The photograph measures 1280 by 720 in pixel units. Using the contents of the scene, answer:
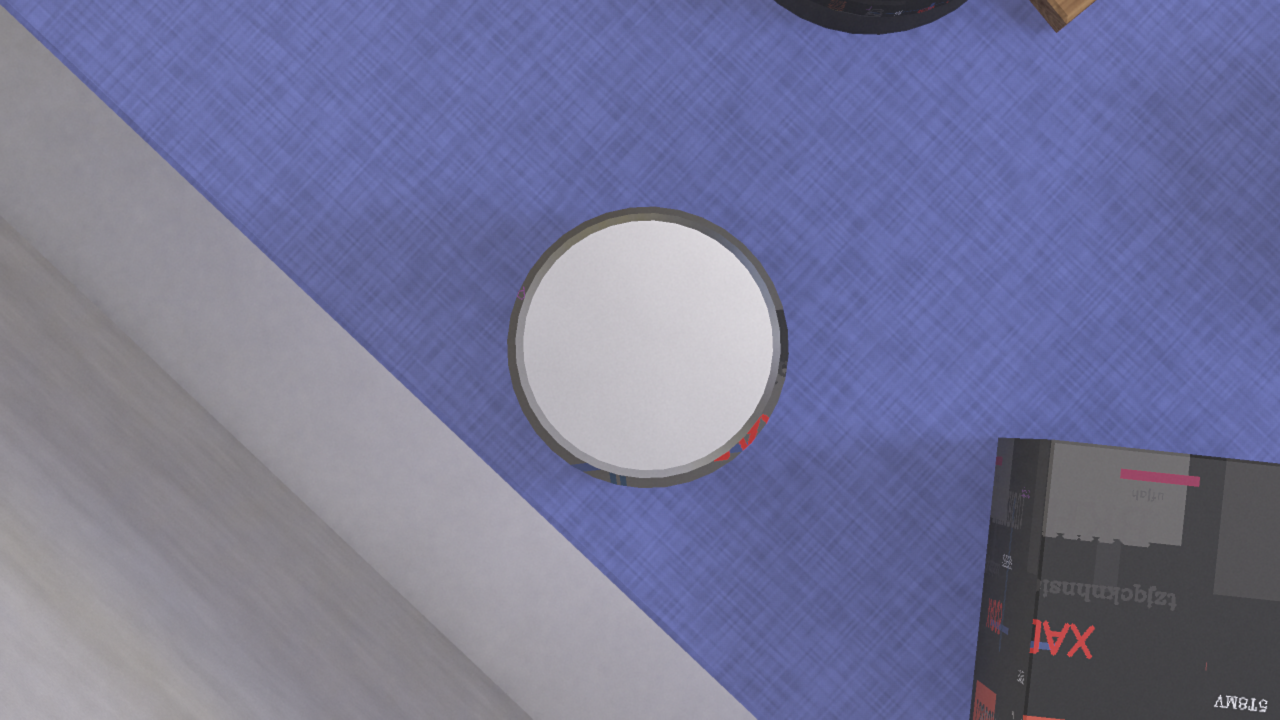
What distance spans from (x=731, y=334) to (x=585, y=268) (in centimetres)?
4.0

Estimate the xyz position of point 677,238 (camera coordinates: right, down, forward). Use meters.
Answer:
(0.009, -0.030, 0.792)

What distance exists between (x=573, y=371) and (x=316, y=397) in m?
0.868

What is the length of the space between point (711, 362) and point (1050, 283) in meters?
0.149

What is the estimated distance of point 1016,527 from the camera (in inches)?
32.86

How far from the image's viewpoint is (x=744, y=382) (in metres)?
0.791

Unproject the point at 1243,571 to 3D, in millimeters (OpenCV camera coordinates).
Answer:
(148, 52, 780)

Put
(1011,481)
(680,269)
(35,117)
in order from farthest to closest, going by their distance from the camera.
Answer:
(35,117), (1011,481), (680,269)

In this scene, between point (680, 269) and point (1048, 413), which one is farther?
point (1048, 413)

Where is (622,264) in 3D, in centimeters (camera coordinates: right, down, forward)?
(-0.4, -2.4, 79.2)

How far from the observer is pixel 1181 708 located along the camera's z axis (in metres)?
0.780

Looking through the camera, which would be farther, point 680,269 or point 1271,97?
point 1271,97

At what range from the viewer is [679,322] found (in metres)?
0.792

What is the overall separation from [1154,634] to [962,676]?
0.126m

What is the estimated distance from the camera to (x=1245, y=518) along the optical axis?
781 millimetres

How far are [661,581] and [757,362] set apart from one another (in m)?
0.127

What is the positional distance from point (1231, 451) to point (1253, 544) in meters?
0.122

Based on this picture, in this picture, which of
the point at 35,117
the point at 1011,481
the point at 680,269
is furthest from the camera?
the point at 35,117

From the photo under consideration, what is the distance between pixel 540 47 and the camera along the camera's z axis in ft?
2.962

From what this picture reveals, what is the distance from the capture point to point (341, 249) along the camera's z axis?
2.958ft

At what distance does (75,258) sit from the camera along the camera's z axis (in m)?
1.648

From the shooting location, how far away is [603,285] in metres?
0.792

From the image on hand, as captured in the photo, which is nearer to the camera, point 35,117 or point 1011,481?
point 1011,481
